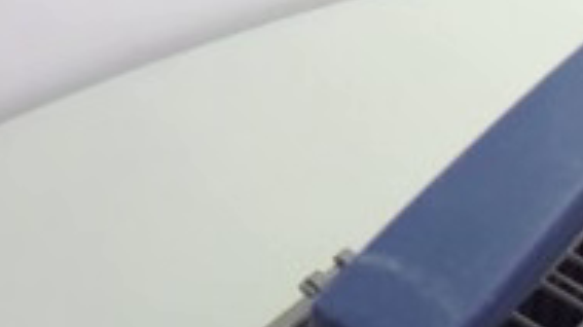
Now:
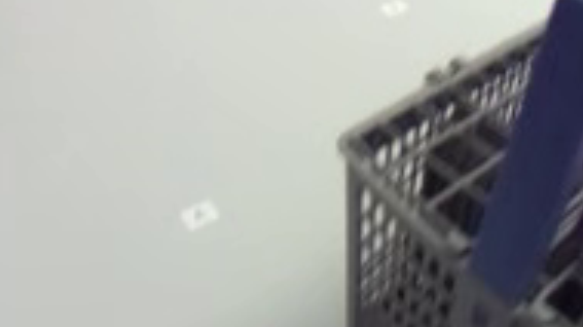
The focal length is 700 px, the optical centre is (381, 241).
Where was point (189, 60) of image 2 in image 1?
[153, 323]
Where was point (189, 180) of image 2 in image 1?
out of view
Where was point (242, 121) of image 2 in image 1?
out of view
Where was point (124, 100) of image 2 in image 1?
out of view
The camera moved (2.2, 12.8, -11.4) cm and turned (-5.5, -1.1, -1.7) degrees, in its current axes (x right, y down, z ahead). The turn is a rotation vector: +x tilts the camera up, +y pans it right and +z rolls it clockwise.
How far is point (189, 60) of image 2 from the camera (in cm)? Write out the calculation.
In image 1: (153, 323)
Lens distortion: too large to triangulate
Depth by eye ~ 45.0 cm
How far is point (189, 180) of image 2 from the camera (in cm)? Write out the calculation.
In image 1: out of view, so can't triangulate
Depth by eye ~ 37.9 cm
